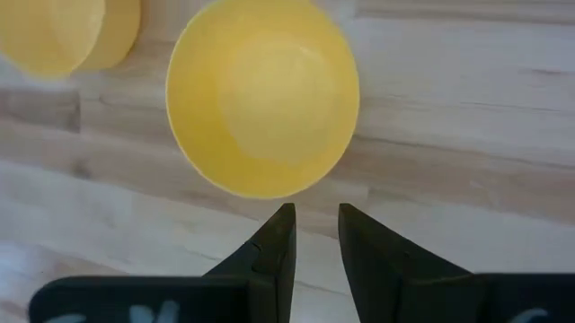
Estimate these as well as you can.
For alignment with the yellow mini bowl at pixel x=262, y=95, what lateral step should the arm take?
Left by 2.9 centimetres.
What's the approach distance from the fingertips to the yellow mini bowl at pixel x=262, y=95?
Around 12.4 centimetres.
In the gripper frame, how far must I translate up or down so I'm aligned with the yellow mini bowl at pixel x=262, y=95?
Up by 2.7 centimetres.
